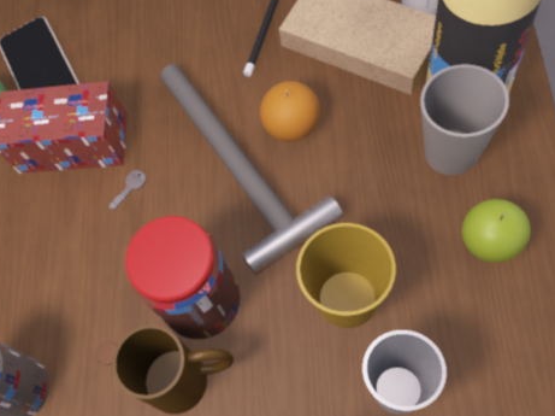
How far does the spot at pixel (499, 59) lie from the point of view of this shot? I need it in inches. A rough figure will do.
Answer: 27 in
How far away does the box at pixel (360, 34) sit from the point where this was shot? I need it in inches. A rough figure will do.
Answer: 31 in
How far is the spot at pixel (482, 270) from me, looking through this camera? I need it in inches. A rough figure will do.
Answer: 28 in
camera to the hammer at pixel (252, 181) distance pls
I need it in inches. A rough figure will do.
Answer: 29 in
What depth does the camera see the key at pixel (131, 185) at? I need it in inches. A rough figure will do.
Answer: 31 in
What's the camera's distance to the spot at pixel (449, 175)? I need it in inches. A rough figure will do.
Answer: 29 in
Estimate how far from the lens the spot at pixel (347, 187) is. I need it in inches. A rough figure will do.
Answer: 30 in
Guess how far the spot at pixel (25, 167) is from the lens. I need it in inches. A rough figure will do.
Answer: 31 in
